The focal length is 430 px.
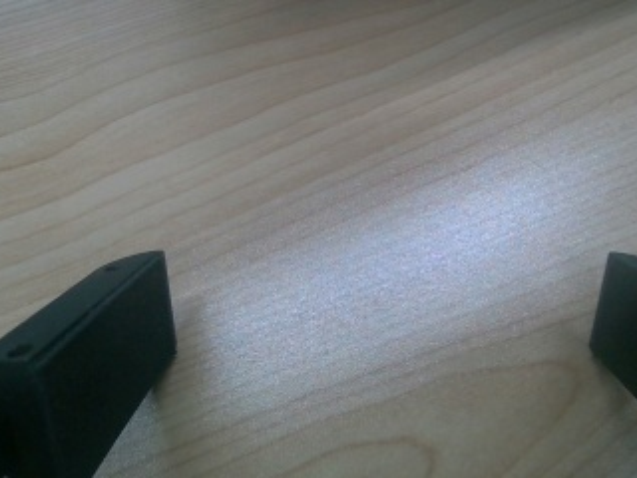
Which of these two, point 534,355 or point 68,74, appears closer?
point 534,355

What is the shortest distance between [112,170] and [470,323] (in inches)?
5.00

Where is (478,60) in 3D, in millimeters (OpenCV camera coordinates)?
(61, -68, 160)

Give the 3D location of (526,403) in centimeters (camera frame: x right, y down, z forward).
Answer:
(5.4, 4.3, 10.8)

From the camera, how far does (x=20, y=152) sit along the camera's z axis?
159mm

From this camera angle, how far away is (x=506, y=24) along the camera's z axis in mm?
167

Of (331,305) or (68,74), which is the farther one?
(68,74)

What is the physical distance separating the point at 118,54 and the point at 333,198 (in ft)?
0.362

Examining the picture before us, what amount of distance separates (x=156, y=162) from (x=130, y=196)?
1.5 centimetres

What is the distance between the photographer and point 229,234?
137mm

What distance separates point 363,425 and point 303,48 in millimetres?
138

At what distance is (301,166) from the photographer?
147mm

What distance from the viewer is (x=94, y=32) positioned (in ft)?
0.602

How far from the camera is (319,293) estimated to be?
0.414 feet

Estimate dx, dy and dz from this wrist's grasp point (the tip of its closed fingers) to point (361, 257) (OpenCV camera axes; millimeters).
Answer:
(-3, -2, 18)

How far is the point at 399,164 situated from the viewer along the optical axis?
144 millimetres

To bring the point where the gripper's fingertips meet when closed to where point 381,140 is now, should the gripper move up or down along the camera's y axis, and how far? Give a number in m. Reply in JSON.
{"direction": "up", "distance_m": 0.042}

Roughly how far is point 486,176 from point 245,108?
0.088m

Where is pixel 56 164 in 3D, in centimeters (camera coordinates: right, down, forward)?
(-9.1, -2.6, 15.5)

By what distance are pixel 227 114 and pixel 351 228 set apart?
0.064 m

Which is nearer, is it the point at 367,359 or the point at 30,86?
the point at 367,359

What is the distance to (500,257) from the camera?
0.127 metres

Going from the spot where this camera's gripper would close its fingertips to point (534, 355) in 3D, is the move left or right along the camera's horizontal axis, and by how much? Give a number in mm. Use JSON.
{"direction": "right", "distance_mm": 42}

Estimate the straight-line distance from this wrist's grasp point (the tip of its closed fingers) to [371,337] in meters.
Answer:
0.021

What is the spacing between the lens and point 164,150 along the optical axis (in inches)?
6.06
